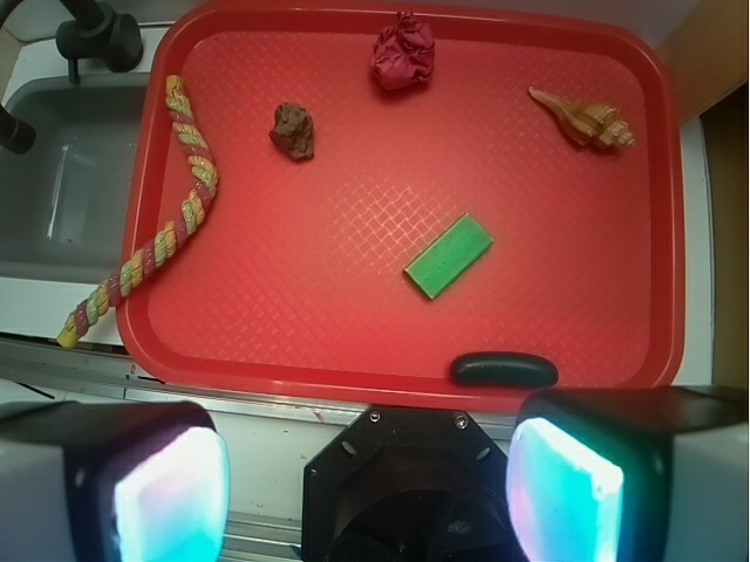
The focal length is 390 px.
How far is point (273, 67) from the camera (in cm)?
31.1
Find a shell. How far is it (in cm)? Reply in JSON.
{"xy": [594, 123], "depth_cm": 28.7}
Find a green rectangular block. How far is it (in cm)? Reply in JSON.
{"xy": [459, 246], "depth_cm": 28.8}
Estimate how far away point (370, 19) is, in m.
0.305
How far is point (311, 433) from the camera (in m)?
0.289
